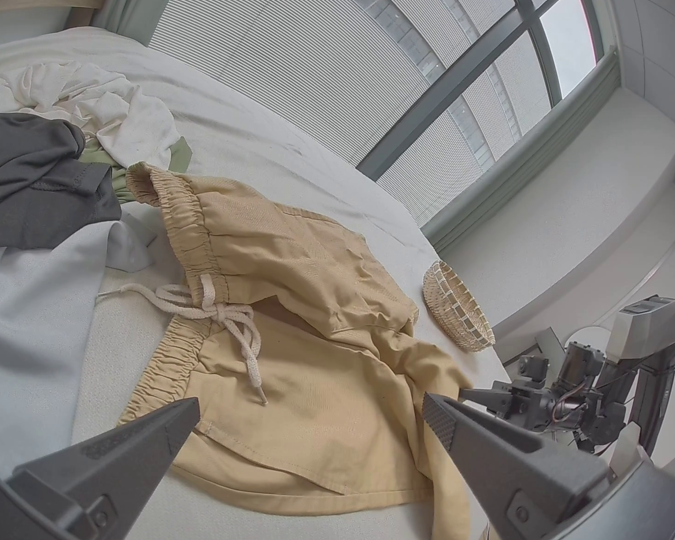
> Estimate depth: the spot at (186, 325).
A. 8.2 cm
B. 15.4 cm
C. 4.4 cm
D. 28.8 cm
B.
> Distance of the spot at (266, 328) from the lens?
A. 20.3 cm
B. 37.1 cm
A.
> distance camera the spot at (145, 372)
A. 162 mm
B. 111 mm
B.
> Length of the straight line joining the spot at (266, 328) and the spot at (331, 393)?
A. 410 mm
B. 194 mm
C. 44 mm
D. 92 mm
D.
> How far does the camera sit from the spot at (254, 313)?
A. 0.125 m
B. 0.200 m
B.
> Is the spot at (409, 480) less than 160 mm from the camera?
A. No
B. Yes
A.
